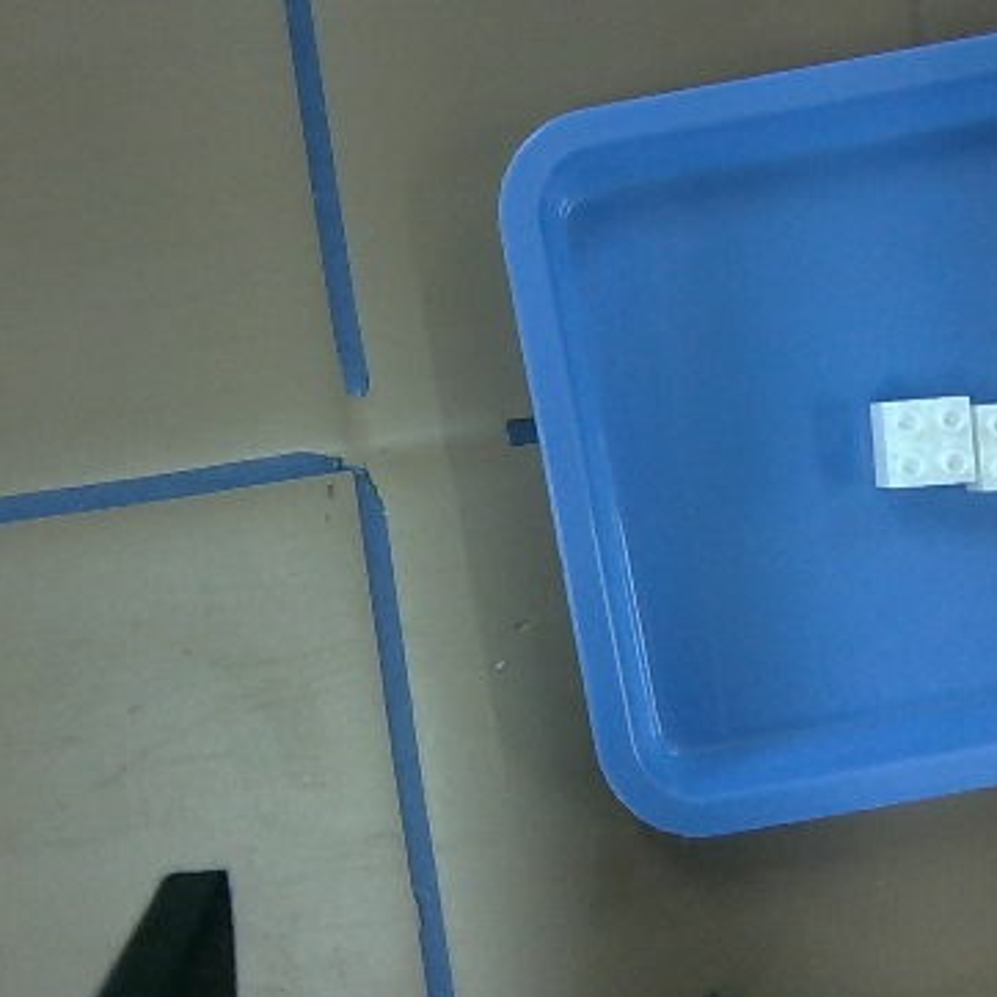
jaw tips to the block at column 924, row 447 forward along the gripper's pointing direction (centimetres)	31.2
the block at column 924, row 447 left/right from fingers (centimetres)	right 13.2
